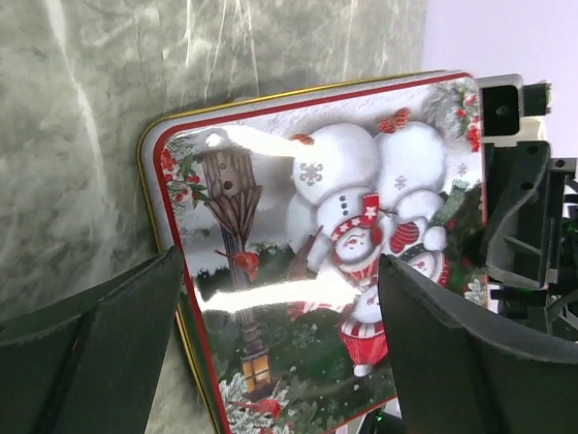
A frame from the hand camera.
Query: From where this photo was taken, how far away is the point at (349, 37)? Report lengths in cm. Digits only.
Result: 33.4
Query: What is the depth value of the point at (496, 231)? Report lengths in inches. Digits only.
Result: 8.8
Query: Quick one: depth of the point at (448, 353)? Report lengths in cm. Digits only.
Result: 8.2
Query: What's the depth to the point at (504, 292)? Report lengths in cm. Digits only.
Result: 34.9
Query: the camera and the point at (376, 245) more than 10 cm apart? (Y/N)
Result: Y.
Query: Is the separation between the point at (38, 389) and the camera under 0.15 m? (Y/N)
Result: Y.
